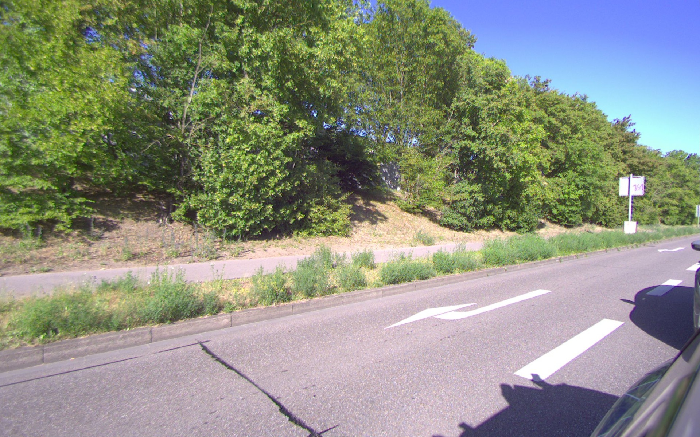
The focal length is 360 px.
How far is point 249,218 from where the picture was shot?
34.8 ft

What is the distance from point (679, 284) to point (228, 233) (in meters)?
11.2

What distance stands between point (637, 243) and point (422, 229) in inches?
540

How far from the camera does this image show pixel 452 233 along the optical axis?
1708 cm

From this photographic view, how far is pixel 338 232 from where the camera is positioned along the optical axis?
522 inches

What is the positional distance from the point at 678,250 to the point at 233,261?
20.6 m

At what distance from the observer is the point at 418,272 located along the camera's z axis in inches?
310

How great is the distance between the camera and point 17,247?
281 inches

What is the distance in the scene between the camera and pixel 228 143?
10.6 metres

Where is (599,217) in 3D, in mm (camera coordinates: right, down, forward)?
(23862, 275, 33960)

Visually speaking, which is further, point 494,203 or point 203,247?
point 494,203

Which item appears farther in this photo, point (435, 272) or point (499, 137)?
point (499, 137)

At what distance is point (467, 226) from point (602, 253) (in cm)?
569

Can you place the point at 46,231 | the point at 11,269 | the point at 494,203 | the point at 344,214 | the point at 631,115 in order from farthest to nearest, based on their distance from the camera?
the point at 631,115 → the point at 494,203 → the point at 344,214 → the point at 46,231 → the point at 11,269

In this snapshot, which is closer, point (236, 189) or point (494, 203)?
point (236, 189)

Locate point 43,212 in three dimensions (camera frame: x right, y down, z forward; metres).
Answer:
(-6.86, -0.03, 8.23)

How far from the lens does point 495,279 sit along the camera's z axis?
885cm

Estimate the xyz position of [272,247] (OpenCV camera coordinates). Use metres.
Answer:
(-2.12, 0.92, 10.58)

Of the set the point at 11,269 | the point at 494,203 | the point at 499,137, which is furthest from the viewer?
the point at 494,203

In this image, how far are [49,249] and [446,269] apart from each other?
8598 mm

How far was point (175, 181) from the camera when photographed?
1067cm

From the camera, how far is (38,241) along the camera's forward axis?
7841 millimetres

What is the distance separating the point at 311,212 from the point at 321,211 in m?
0.71
